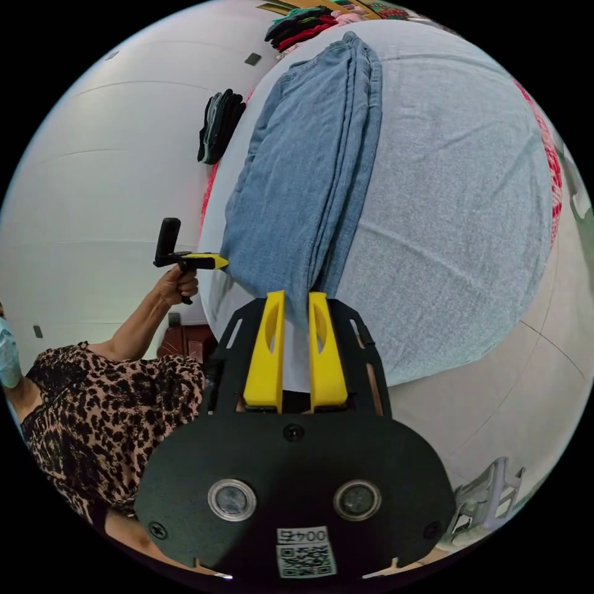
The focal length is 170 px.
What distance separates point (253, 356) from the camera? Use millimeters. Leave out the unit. 75
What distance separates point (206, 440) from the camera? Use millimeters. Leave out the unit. 40
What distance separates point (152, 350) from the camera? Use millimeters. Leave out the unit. 968
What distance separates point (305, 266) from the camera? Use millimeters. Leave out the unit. 168
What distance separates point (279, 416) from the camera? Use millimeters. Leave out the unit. 49
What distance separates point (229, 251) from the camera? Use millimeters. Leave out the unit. 343
